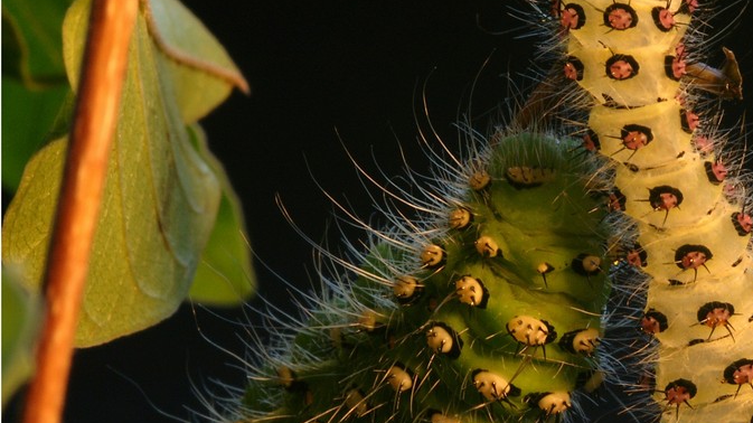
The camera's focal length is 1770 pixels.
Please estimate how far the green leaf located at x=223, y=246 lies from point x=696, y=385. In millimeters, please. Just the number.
35
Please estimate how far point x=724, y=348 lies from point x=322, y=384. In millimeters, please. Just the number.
31
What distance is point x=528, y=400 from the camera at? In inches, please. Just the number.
4.7
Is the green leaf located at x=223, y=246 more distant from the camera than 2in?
yes
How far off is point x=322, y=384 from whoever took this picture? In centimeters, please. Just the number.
12.8
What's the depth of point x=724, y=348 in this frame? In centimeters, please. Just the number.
11.5
